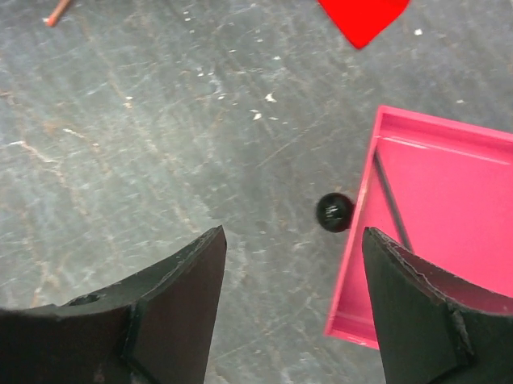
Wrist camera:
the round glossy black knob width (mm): 27
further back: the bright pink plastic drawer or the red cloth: red cloth
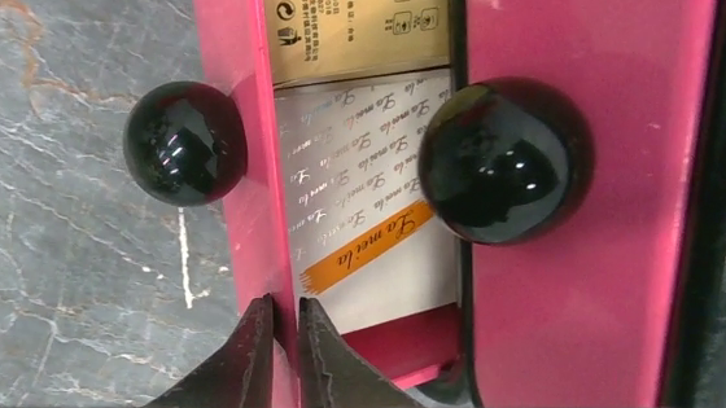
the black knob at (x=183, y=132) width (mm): 29
